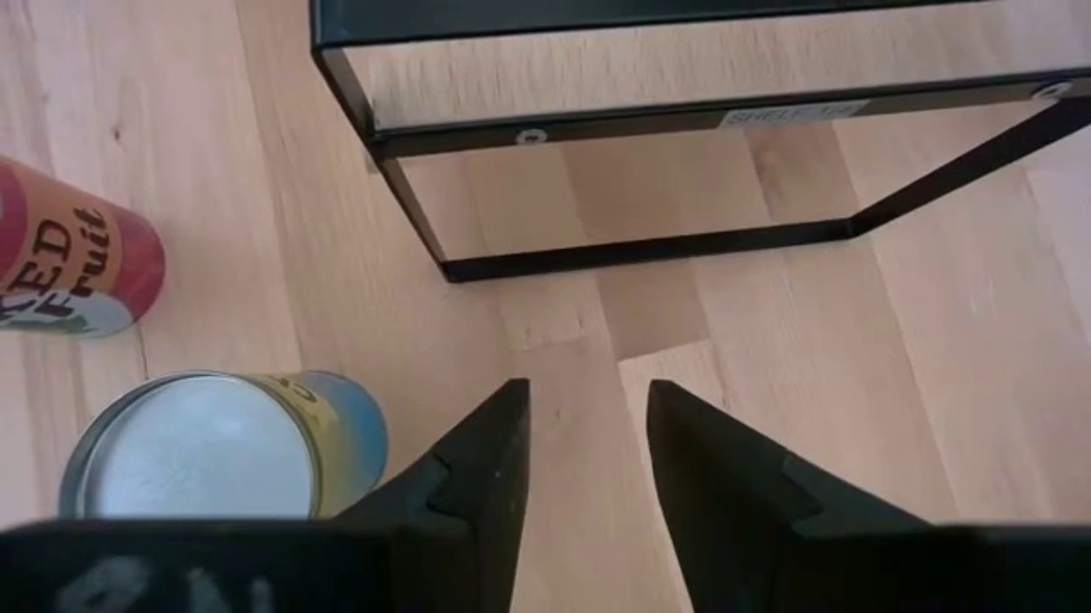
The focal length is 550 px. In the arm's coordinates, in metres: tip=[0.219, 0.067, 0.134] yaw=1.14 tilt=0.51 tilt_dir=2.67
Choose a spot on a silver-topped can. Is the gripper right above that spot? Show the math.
Silver-topped can: at (222, 446)
Where the gripper would land: (561, 395)
Gap right in the picture ≈ -0.100 m
Gap up in the picture ≈ -0.014 m
Picture right, in the arm's axes = (cos(yaw), sin(yaw)) = (cos(1.14), sin(1.14)) = (0.418, 0.909)
Picture up, in the arm's axes = (-sin(yaw), cos(yaw)) = (-0.909, 0.418)
Move = gap right · picture right + gap up · picture up = -0.100 · (0.418, 0.909) + (-0.014) · (-0.909, 0.418) = (-0.029, -0.097) m
New position = tip + move = (0.219, 0.067) + (-0.029, -0.097) = (0.190, -0.030) m
Length of the move = √((-0.029)² + (-0.097)²) = 0.101 m
Lined up (within 0.02 m)? 0.101 ≥ 0.02, so no
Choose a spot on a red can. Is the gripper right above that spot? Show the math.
Red can: at (77, 256)
Where the gripper would land: (561, 395)
Gap right in the picture ≈ -0.182 m
Gap up in the picture ≈ 0.051 m
Picture right, in the arm's axes = (cos(yaw), sin(yaw)) = (cos(1.14), sin(1.14)) = (0.418, 0.909)
Picture up, in the arm's axes = (-sin(yaw), cos(yaw)) = (-0.909, 0.418)
Move = gap right · picture right + gap up · picture up = -0.182 · (0.418, 0.909) + 0.051 · (-0.909, 0.418) = (-0.122, -0.144) m
New position = tip + move = (0.219, 0.067) + (-0.122, -0.144) = (0.097, -0.077) m
Length of the move = √((-0.122)² + (-0.144)²) = 0.189 m
Lined up (within 0.02 m)? 0.189 ≥ 0.02, so no
